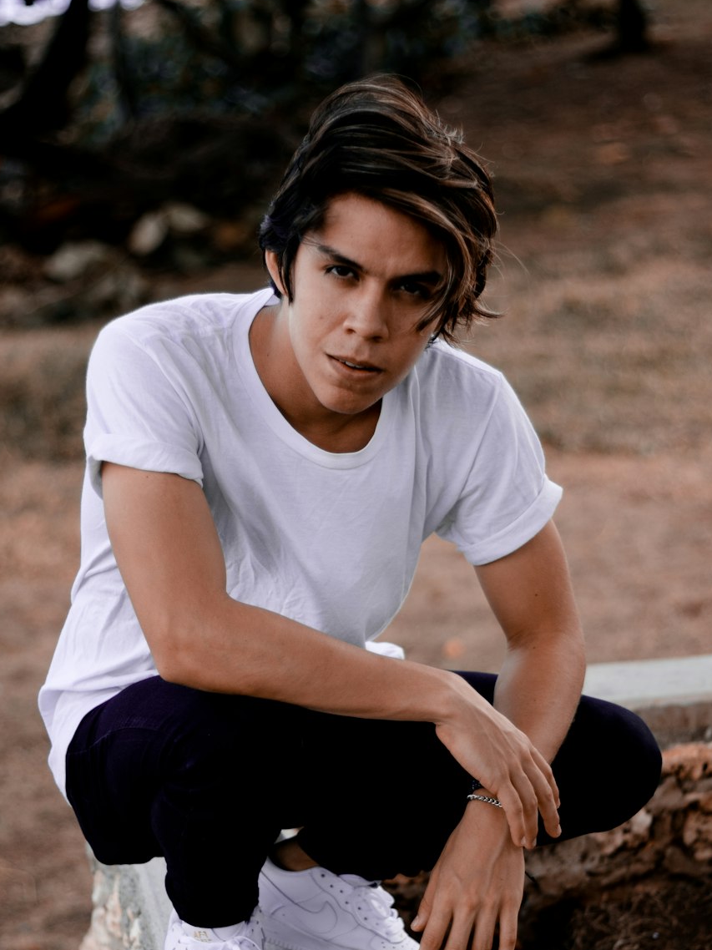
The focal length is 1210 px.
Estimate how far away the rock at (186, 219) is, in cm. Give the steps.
Edge pixels: (166, 219), (210, 219)
True size ≈ 30.2 cm
Size in pixels = 210 - 166 = 44 px
Depth = focal length × true size / size in pixels = 1210 × 30.2 / 44 = 830.5 cm
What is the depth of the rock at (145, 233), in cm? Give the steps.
Edge pixels: (166, 214), (131, 253)
True size ≈ 35.7 cm
Size in pixels = √((166 - 131)² + (253 - 214)²) = 52 px
Depth = focal length × true size / size in pixels = 1210 × 35.7 / 52 = 830.7 cm
